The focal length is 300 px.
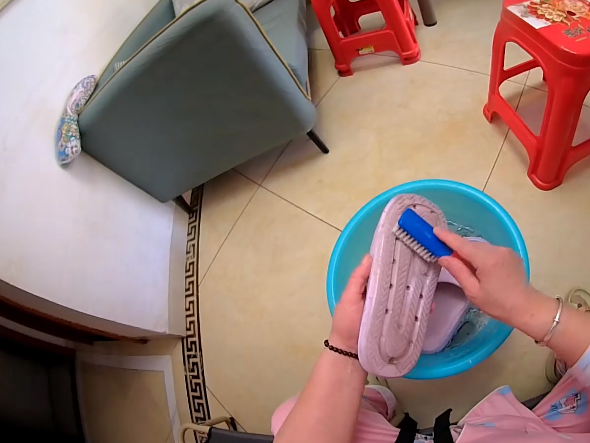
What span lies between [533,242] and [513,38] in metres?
0.547

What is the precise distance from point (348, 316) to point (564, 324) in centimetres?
24.6

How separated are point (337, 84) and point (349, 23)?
1.332 feet

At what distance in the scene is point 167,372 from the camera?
1193 millimetres

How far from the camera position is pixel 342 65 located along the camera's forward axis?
1.202 metres

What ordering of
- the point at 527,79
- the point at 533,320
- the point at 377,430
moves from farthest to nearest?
the point at 527,79
the point at 377,430
the point at 533,320

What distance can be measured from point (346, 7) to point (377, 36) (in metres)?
0.388

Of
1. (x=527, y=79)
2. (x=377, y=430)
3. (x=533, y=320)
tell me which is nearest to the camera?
(x=533, y=320)

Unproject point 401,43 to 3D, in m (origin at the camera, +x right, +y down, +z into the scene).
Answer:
(0.394, -0.710, 1.002)

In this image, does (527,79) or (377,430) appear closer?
(377,430)

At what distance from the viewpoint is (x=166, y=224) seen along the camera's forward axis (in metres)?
1.310

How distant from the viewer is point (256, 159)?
4.401 ft

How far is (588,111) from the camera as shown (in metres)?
0.588

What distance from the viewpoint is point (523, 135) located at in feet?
2.040

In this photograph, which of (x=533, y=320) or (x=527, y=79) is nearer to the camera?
(x=533, y=320)

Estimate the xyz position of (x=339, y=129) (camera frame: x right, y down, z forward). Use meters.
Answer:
(0.169, -0.361, 1.153)

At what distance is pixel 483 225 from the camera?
0.482 m

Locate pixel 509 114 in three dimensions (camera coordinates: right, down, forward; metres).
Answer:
(0.589, -0.299, 0.656)

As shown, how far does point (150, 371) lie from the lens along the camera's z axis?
50.24 inches

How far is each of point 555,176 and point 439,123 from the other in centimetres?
44.3

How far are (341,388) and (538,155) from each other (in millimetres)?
755

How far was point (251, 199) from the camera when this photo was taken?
1.263 m
